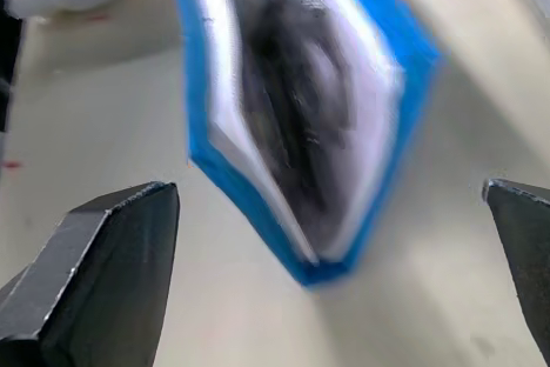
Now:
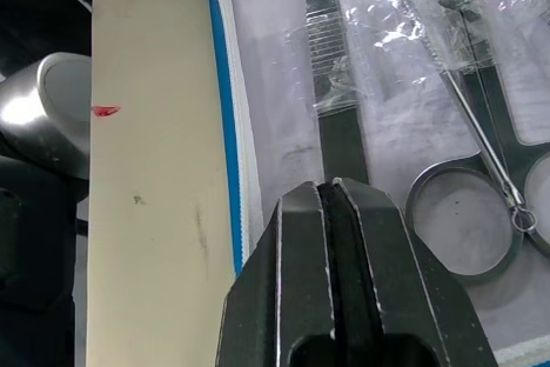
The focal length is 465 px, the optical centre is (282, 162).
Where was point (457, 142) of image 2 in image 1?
hidden
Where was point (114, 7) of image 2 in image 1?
[28, 96]
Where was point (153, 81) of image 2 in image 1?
[49, 145]
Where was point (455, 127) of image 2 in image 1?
hidden
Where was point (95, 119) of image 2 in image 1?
[5, 170]
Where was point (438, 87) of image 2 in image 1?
hidden
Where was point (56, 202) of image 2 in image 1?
out of view
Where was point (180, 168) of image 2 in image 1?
[60, 198]
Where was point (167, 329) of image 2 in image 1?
hidden
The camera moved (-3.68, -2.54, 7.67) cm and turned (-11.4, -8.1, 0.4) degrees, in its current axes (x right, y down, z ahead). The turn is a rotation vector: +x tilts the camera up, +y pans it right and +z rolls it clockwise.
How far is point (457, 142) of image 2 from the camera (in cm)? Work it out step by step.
Same point in image 1: hidden, so can't triangulate
Depth ≈ 10.8 cm
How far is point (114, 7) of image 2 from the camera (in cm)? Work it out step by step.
Same point in image 1: (28, 96)
Lens distortion: small
Without the rotation = (28, 96) rotated by (11.4, 8.1, -0.4) degrees = (97, 7)
Parallax in x = 97 - 114 = -17 px
Pixels from centre = 97 - 282 = -185 px
Depth = (focal length · move right - pixels from centre · move ahead) / parallax = (465 · (-3.68) - (-185) · 7.67) / (-17) = (-1711.2 - (-1418.95)) / (-17) = -292.25 / (-17) = 17.2 cm
